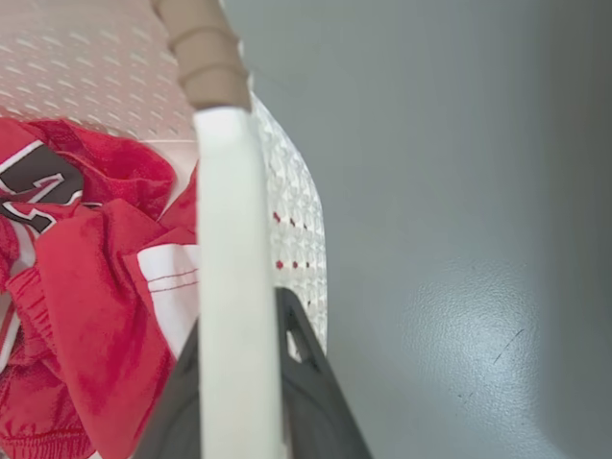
Input: How far into the scene is the spot at pixel (37, 357), counting from the camera in cm?
Output: ~17.7 centimetres.
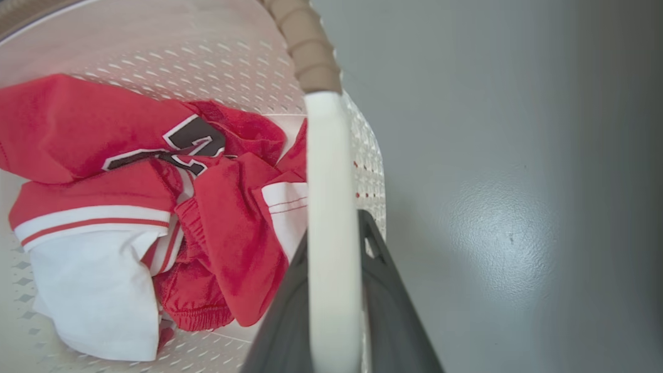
Input: How far into the scene is the spot at pixel (445, 218), counting from the camera in cm?
Output: ~30.0 centimetres.
